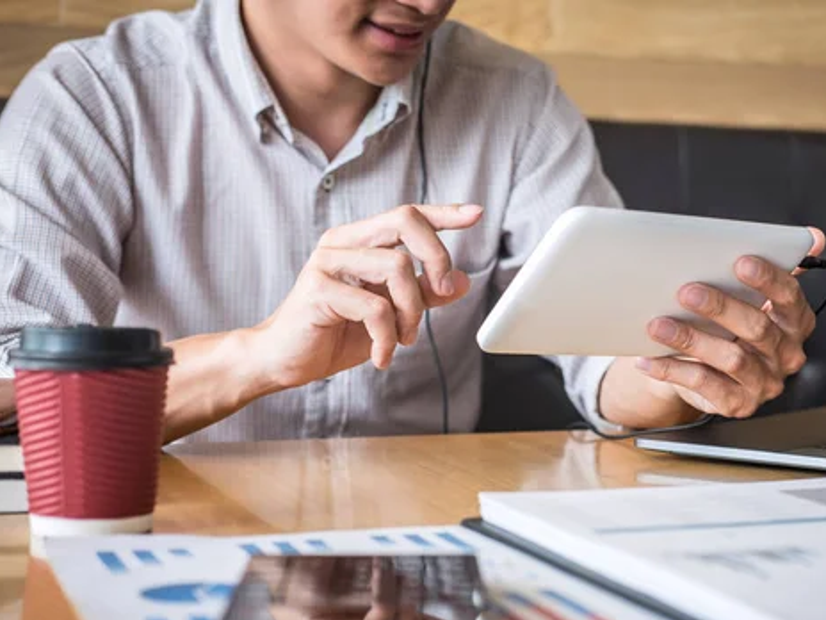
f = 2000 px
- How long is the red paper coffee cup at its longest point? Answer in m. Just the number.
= 0.10
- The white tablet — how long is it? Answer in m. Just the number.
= 0.20
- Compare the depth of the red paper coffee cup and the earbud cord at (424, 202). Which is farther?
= earbud cord
